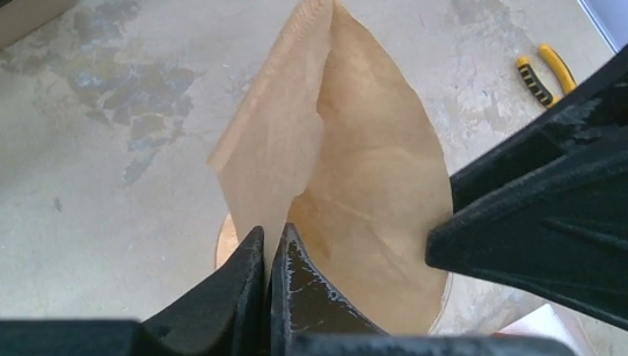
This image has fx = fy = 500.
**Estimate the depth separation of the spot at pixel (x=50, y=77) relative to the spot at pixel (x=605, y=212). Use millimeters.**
279 mm behind.

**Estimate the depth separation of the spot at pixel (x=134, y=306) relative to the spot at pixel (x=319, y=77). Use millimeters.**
245 mm behind.

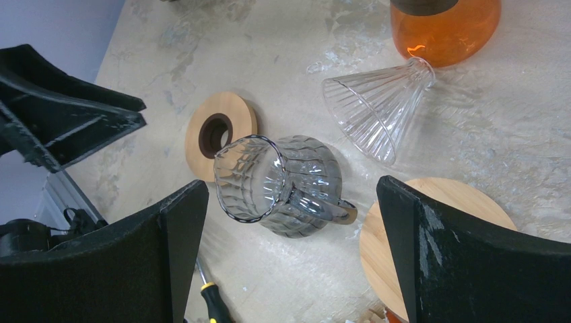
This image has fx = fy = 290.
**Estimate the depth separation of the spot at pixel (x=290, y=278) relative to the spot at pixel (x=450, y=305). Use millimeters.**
239 mm behind.

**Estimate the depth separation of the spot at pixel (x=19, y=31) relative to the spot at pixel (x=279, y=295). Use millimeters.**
213 mm behind.

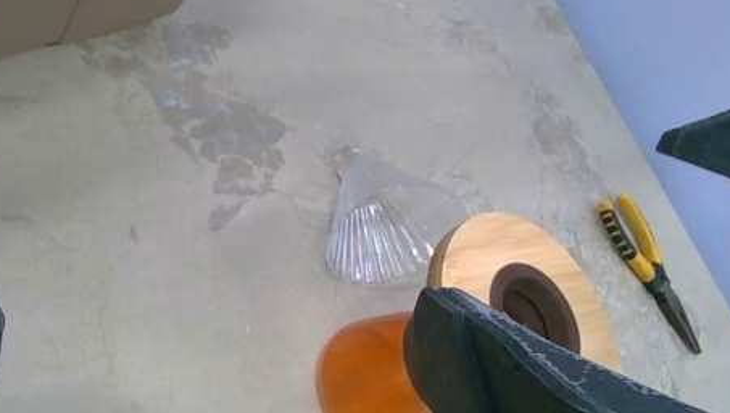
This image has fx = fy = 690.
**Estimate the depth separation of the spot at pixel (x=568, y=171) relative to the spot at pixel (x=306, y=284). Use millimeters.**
260 mm behind.

